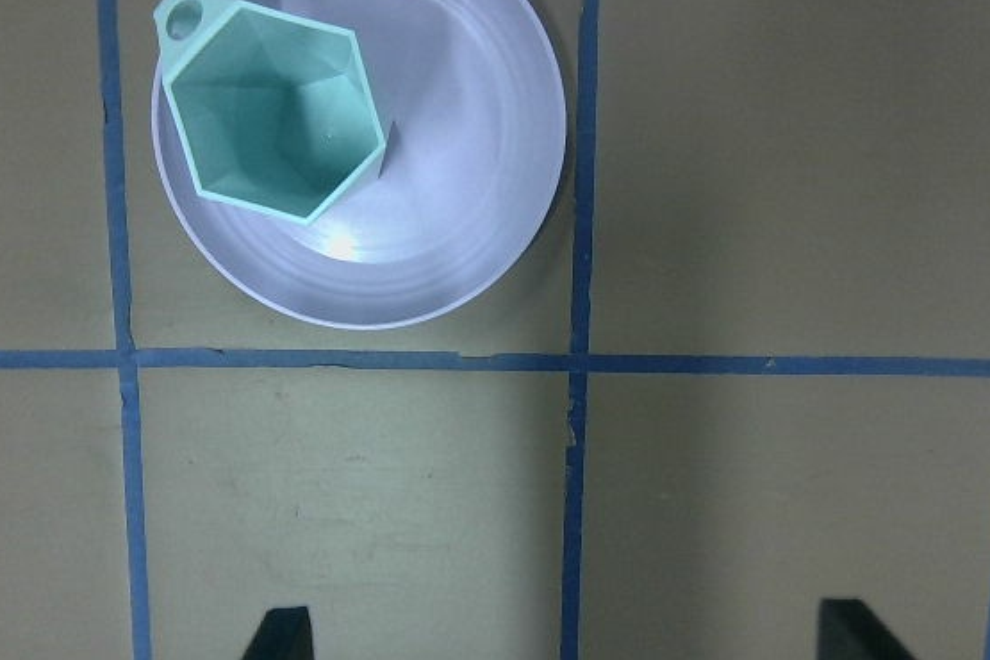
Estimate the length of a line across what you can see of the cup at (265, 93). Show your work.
Real size ≈ 7.6 cm
Edges: (235, 203), (288, 14)
Apparent size = √((288 - 235)² + (203 - 14)²) = 196 px
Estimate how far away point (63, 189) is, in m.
0.43
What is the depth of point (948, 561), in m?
0.46
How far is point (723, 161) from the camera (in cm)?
42.9
